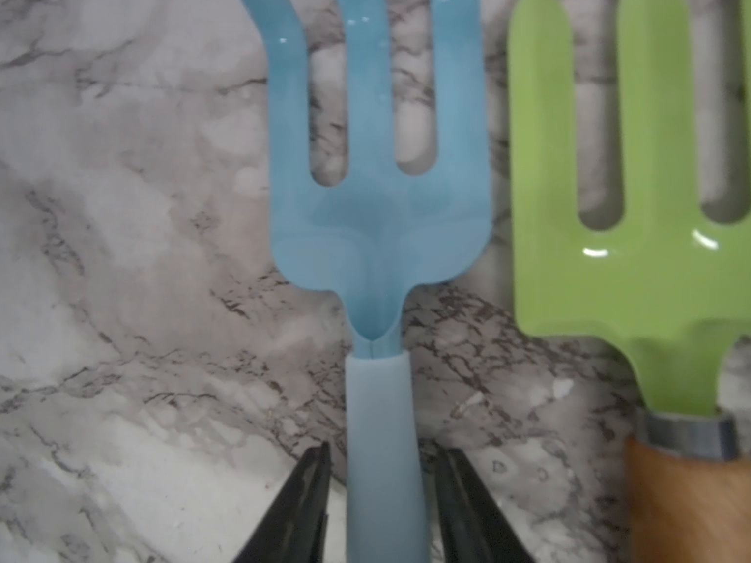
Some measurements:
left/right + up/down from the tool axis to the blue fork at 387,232 Right by 2 mm and up by 56 mm
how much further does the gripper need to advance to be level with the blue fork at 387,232 24 mm
